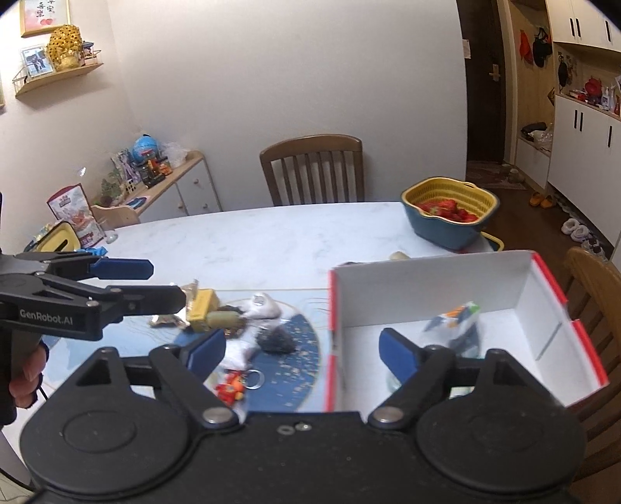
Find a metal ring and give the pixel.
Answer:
(261, 379)

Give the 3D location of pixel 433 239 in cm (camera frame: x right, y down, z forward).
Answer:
(24.4, -4.7, 50.4)

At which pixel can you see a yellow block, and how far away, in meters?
(202, 310), 0.440 meters

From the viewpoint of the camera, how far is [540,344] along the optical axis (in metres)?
0.276

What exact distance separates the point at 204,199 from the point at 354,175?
28.82 inches

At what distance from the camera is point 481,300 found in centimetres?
35.4

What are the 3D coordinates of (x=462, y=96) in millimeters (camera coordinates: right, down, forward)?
(713, -759, 996)

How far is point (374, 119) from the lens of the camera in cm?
115.2

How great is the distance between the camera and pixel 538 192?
75.75 inches

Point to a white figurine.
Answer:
[264,308]

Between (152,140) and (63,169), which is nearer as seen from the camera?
(63,169)

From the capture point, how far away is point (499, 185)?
214.8cm

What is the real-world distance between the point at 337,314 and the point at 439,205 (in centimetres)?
36.0

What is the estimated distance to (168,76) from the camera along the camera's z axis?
1087mm

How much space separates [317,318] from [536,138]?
9.314 ft

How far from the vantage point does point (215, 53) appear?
1.014 metres

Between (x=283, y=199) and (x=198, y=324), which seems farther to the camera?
(x=283, y=199)

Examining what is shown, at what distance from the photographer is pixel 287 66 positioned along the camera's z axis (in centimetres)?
104.5

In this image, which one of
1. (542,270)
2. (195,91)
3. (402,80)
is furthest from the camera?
(195,91)

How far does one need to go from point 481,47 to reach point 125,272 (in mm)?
3237
